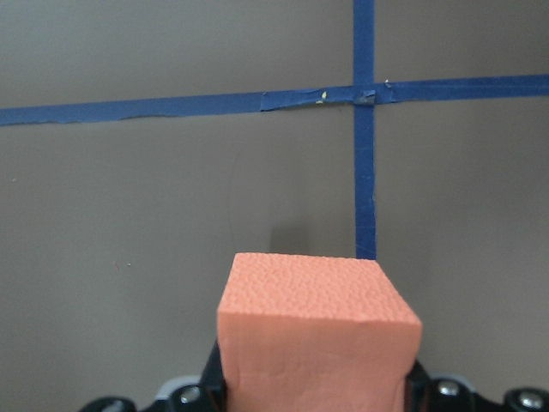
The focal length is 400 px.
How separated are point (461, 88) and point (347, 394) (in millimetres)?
147

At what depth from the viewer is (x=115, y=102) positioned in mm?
203

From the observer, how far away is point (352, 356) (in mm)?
118

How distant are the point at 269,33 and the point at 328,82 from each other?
37 mm

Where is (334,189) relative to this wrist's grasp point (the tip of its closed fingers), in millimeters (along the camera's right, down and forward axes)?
(17, -67, 36)

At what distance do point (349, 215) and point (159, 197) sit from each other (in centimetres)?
9.7

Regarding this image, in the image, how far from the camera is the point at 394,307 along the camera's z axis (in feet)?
0.412

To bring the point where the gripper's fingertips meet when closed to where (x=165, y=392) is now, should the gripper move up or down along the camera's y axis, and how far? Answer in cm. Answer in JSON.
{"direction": "down", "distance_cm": 4.0}

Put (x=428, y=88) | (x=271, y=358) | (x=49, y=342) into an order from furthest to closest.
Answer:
1. (x=49, y=342)
2. (x=428, y=88)
3. (x=271, y=358)

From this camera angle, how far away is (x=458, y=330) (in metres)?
0.196

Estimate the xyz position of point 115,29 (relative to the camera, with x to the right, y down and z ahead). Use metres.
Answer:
(-0.081, -0.090, 0.201)

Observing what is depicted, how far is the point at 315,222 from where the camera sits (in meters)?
0.198

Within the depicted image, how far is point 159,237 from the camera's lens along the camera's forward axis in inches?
8.10

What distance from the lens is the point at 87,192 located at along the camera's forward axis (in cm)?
20.8

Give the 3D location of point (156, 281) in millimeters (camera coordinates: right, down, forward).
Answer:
(-62, 39, 208)

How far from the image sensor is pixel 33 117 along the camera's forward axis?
207mm

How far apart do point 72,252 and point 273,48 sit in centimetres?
14.8

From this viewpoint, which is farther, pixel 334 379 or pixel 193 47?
pixel 193 47

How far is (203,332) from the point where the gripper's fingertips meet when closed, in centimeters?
6.9

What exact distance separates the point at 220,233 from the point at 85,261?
0.244 feet

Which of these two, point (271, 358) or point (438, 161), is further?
point (438, 161)

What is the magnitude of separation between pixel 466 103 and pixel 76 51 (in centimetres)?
19.5

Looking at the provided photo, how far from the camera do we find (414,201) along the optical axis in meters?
0.193

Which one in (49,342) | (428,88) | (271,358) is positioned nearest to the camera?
(271,358)

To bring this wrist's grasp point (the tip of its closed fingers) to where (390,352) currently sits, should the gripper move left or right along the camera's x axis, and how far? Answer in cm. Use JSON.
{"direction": "right", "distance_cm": 2.2}

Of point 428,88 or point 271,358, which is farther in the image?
point 428,88

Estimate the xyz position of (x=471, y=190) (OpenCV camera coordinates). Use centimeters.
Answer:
(9.4, -0.8, 19.1)
